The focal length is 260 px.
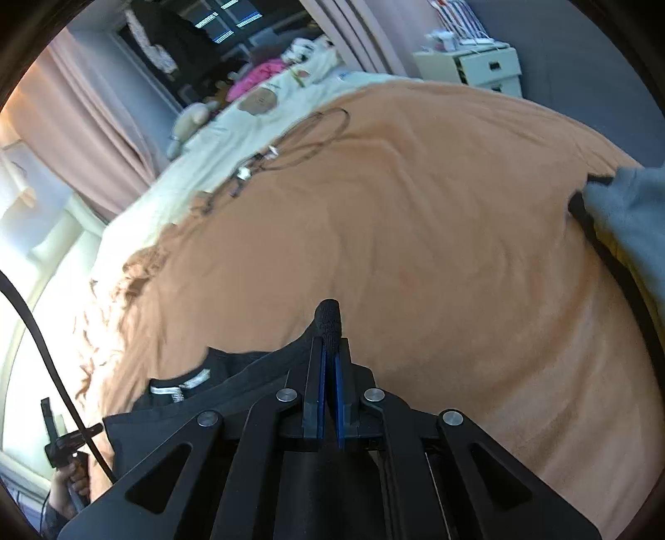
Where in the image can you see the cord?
(291,141)

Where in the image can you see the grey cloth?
(631,207)

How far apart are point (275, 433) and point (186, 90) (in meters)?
2.471

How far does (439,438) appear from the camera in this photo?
6.5cm

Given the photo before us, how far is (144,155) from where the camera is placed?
112.5 cm

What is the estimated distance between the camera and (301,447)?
0.223ft

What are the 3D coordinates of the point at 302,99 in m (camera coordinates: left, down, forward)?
(0.099, -0.691, 0.825)

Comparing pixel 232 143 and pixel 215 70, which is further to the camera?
pixel 215 70

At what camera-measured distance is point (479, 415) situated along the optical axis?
0.140 metres

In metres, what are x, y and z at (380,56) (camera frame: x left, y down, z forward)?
(-0.264, -1.161, 0.978)

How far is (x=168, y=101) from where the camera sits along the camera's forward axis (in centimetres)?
141.9

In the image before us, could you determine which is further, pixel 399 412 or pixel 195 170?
pixel 195 170

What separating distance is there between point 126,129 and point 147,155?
0.240 m

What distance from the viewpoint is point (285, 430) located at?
7.0 cm

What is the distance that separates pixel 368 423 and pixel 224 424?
1.76 inches

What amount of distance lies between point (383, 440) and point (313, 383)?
0.105 ft

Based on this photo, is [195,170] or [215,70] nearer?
[195,170]

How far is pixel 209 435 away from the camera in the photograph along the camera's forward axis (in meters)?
0.061

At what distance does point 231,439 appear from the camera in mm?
66

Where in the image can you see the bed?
[415,207]
